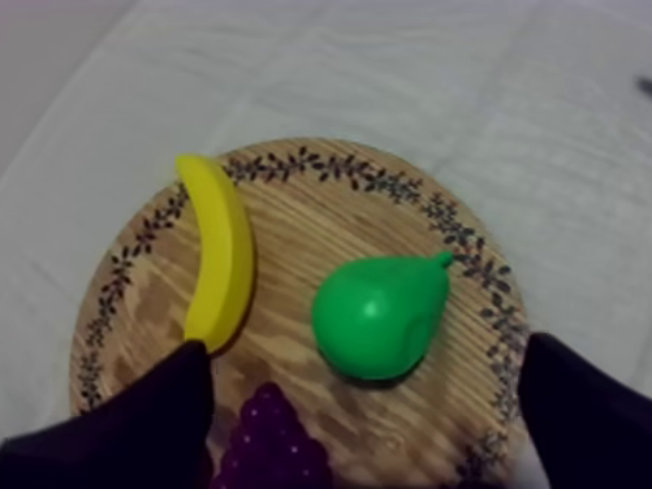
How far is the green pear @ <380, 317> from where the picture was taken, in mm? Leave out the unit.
263
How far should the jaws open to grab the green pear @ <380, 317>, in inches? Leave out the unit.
3
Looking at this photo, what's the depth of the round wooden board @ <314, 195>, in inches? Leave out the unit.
14
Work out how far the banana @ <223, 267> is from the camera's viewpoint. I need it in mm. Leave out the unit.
312
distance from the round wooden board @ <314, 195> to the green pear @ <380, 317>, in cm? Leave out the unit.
13
